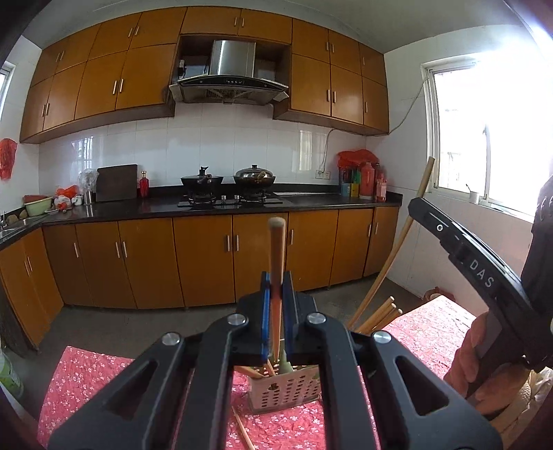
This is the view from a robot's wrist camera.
depth of the surface at (347, 207) (cm): 161
depth of the counter near (208, 210) (cm): 127
depth of the perforated utensil holder near (283, 393) (cm): 26
depth of the surface at (328, 141) (cm): 203
depth of the surface at (367, 193) (cm): 190
